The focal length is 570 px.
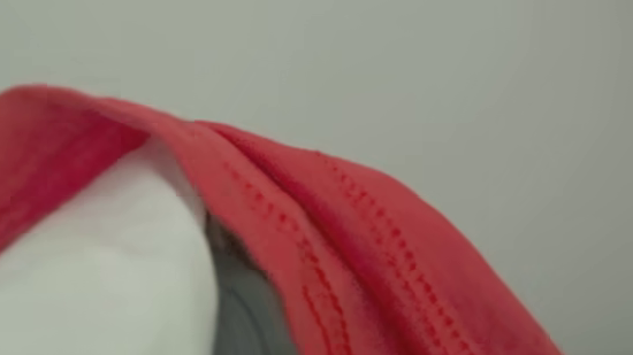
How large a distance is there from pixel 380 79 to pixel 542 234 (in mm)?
264

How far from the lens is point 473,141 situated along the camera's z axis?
59.2 cm

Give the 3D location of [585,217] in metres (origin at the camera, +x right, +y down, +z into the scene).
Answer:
(0.281, 0.042, 0.674)

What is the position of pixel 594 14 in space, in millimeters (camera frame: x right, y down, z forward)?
(267, -162, 602)

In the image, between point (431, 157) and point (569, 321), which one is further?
point (569, 321)

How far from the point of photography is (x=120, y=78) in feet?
1.45

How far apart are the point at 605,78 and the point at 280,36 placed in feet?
1.15

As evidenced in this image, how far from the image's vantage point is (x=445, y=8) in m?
0.54

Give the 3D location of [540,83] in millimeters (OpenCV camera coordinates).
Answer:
(215, -94, 602)

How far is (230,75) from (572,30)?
346 mm

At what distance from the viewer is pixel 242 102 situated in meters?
0.49

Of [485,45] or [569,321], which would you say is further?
[569,321]

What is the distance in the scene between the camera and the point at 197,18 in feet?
1.49

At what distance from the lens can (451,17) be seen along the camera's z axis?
1.784ft

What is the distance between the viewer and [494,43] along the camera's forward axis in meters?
0.57

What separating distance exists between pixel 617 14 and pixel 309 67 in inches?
12.86

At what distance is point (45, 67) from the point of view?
1.363 feet

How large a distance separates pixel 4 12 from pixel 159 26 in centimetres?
12.4

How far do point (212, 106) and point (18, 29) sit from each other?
17.3 cm

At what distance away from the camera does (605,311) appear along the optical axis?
0.73 m
